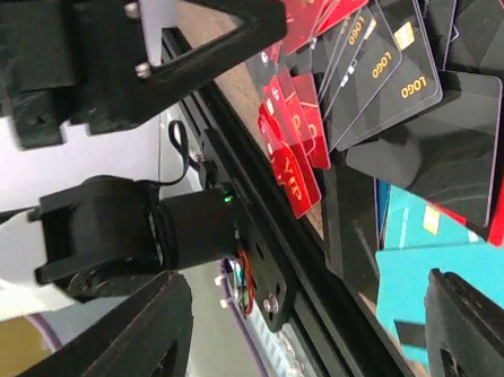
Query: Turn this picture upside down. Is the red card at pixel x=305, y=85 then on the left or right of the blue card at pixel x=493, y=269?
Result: Right
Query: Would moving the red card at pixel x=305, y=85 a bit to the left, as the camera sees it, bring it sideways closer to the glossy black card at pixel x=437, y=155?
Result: No
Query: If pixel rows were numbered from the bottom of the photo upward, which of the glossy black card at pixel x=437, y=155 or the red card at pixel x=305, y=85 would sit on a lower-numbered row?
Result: The glossy black card
